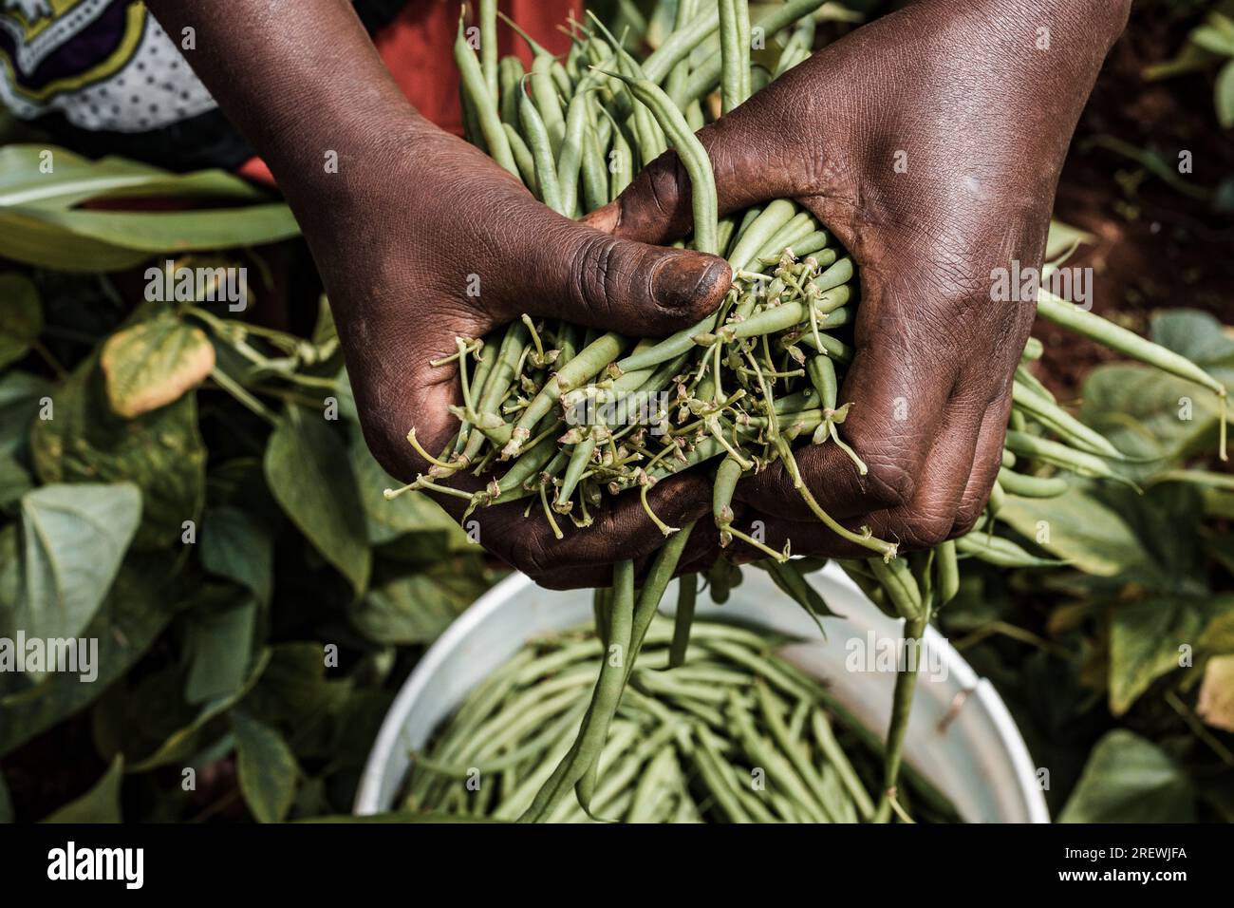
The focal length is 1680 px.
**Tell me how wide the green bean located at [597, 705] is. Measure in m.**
approximately 0.008 m

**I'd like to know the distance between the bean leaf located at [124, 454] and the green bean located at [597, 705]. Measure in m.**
approximately 0.368 m

